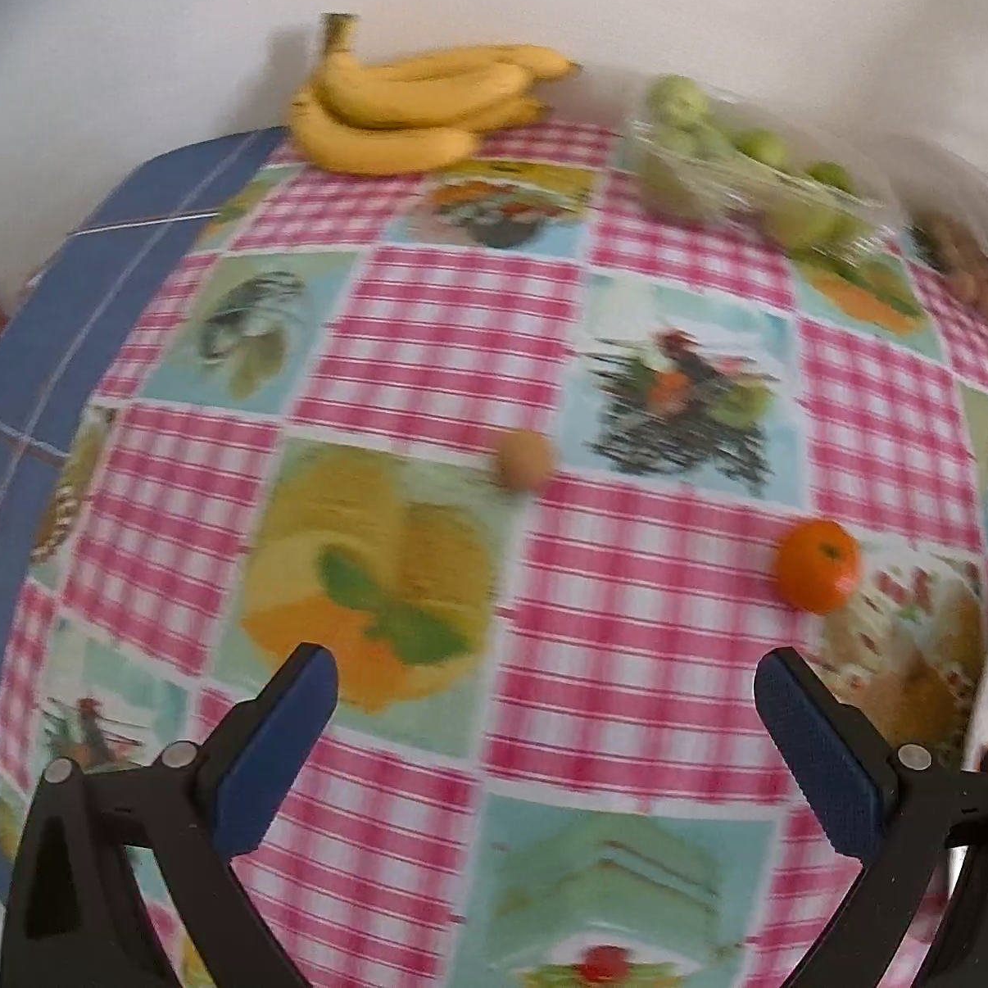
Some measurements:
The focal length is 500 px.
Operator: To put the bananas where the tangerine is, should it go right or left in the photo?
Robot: right
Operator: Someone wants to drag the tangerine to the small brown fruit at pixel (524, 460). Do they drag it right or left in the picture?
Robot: left
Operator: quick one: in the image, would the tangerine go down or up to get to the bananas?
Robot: up
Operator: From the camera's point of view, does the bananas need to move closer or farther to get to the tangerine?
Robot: closer
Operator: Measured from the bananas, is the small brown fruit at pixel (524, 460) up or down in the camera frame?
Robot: down
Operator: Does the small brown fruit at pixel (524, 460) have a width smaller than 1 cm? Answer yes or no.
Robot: no
